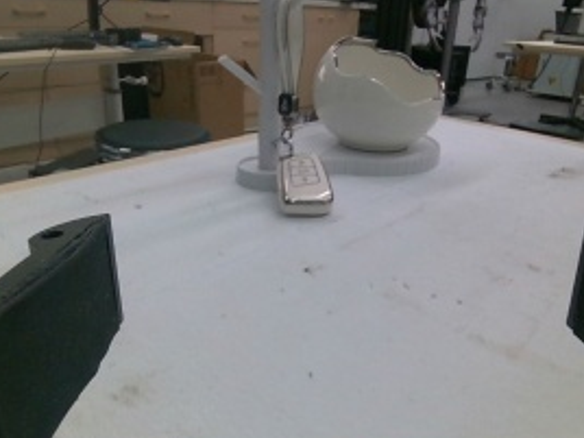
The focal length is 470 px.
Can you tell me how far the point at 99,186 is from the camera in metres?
0.407

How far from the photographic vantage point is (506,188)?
0.465m

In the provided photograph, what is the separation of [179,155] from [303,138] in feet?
0.446

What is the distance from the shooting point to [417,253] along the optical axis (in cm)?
31.4

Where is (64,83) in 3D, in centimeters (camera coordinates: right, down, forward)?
(-84.9, -50.5, 174.4)

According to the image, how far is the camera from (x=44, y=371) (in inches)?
2.53

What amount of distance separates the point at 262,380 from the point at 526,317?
14.7 cm

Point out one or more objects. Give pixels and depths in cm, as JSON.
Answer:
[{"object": "key fob", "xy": [306, 184], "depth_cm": 37.7}, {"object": "white post", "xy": [273, 55], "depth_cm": 37.6}]

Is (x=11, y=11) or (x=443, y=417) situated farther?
(x=11, y=11)

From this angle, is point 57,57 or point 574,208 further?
point 57,57

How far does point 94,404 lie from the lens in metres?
0.177

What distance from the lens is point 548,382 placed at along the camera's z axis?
20.1cm

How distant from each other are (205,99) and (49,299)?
2.183 m

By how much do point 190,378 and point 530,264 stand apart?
0.230 meters

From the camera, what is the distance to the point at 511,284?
0.924ft

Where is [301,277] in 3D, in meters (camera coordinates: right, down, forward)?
(0.006, 0.034, 0.277)

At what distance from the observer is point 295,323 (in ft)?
0.762

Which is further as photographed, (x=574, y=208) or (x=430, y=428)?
(x=574, y=208)
